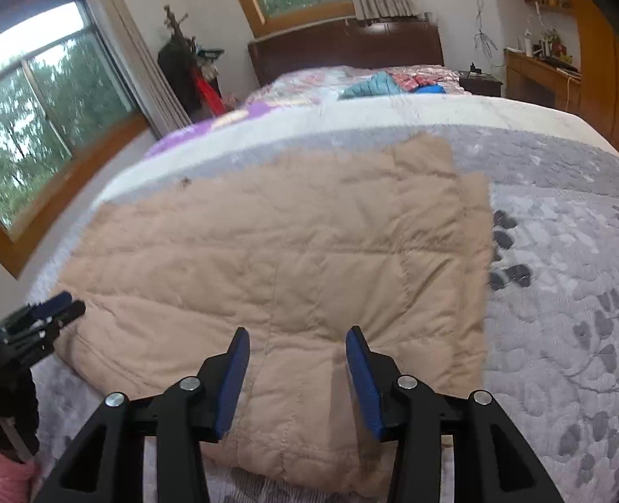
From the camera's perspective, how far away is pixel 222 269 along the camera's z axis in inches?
6.93

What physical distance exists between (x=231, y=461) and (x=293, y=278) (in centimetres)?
11.4

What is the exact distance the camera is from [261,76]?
2172 mm

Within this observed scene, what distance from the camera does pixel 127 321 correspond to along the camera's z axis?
0.173 metres

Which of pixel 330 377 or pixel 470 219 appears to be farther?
pixel 470 219

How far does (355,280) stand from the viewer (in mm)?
144

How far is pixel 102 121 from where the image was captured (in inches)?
48.33

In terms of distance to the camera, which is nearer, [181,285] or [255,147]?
[181,285]

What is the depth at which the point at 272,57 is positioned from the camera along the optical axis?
79.21 inches

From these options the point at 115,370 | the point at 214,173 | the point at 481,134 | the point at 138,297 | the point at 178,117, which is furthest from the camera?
the point at 178,117

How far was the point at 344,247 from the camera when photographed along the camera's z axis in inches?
6.25

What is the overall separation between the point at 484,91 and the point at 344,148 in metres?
2.335

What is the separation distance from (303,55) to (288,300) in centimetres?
262.0

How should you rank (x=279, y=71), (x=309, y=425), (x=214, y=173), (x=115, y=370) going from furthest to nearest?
1. (x=279, y=71)
2. (x=214, y=173)
3. (x=115, y=370)
4. (x=309, y=425)

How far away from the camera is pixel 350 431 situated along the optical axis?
9.4 centimetres

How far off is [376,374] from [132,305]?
20.3 cm

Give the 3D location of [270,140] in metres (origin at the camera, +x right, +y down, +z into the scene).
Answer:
(-0.067, -0.193, 0.422)

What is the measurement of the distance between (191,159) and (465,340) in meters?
0.575

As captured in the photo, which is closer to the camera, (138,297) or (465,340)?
(465,340)

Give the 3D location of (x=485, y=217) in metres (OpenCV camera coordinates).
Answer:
(0.126, -0.026, 0.155)

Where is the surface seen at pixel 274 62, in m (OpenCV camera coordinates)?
(-0.313, -1.861, 2.051)

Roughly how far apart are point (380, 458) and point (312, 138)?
0.395 m

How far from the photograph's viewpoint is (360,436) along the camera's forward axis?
3.58 inches
